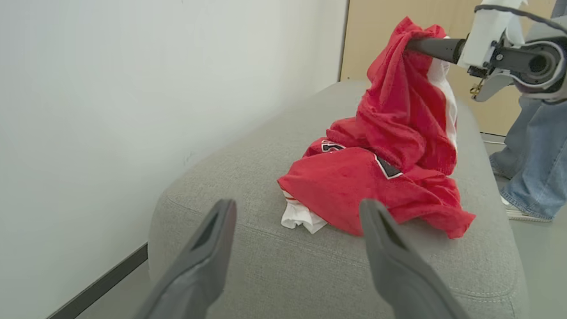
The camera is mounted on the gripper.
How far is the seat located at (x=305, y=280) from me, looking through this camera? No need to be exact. 40 centimeters.
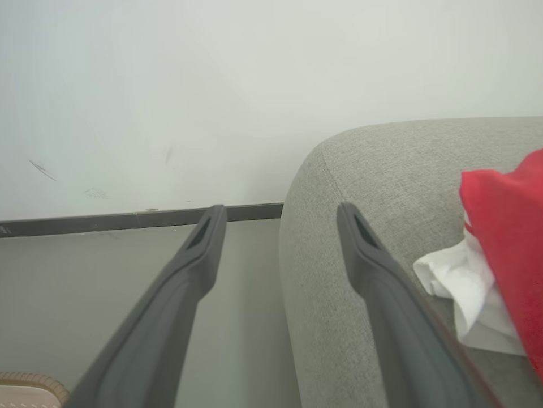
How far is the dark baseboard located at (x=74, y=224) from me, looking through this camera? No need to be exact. 68 centimeters.
